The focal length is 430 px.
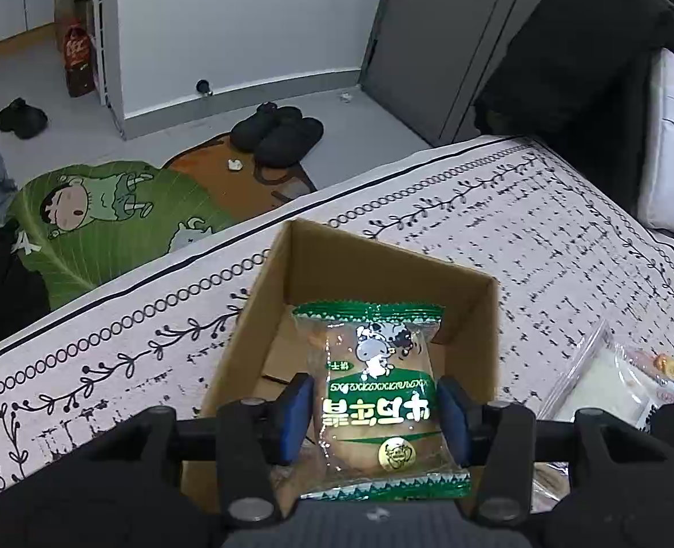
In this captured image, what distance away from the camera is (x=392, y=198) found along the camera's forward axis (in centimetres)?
44.0

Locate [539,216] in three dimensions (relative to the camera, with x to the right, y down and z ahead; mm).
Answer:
(248, -72, 481)

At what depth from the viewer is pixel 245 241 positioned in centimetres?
38.1

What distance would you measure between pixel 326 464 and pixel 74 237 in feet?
3.28

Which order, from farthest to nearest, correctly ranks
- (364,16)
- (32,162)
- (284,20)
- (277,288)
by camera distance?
1. (364,16)
2. (284,20)
3. (32,162)
4. (277,288)

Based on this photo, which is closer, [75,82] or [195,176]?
[195,176]

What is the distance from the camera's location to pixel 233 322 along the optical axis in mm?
334

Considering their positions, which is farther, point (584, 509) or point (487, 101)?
point (487, 101)

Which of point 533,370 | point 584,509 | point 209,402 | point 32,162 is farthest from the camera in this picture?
point 32,162

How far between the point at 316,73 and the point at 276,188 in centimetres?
58.5

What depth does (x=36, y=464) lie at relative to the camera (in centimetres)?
22.9

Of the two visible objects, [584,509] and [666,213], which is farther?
[666,213]

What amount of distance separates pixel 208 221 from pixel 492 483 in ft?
3.27

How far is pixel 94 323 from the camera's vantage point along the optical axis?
30.0cm

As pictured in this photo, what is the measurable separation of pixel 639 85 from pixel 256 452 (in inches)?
25.54

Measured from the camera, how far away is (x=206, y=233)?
0.96m

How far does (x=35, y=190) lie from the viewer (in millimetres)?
950

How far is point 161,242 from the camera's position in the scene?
925mm

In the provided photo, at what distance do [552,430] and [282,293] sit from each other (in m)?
0.26

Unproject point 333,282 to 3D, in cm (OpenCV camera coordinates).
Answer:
(-0.2, 0.6, 31.7)

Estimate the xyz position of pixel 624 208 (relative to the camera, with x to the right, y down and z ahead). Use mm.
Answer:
(418, -100, 516)

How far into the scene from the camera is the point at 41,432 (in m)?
0.24

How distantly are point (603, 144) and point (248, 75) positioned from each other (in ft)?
3.60
